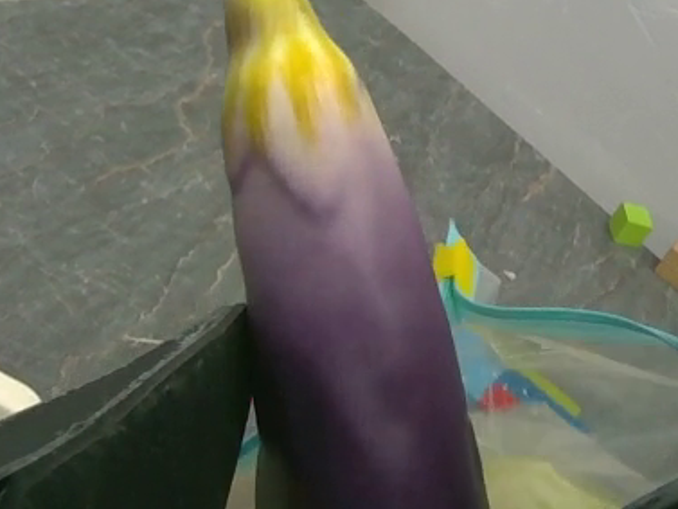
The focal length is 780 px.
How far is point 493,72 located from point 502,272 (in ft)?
0.851

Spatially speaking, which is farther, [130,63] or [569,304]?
[130,63]

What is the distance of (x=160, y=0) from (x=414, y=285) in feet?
1.903

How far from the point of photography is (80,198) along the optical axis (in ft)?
1.602

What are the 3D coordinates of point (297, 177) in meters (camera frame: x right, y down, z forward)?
(-0.006, -0.013, 0.130)

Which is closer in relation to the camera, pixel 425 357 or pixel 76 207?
pixel 425 357

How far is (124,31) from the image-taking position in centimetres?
60.9

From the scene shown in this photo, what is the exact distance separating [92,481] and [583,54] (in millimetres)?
640

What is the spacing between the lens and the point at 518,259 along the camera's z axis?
0.566 meters

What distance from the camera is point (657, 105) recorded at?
0.616m

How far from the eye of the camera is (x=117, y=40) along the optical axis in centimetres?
60.0

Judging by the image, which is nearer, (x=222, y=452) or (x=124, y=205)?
(x=222, y=452)

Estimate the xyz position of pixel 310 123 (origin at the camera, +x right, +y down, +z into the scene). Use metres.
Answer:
(-0.004, -0.022, 0.129)

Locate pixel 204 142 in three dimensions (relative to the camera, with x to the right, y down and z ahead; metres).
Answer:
(-0.089, -0.076, 0.552)

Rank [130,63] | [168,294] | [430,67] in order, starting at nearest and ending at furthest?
1. [168,294]
2. [130,63]
3. [430,67]

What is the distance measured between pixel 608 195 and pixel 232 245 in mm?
346

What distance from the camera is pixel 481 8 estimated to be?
71.5 centimetres

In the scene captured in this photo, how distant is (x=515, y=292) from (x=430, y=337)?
421 millimetres

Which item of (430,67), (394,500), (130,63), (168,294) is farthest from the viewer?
(430,67)

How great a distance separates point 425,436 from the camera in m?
0.130

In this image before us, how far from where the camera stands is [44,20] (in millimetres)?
589

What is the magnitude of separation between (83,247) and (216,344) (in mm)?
354

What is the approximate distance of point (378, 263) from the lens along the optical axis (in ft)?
0.425
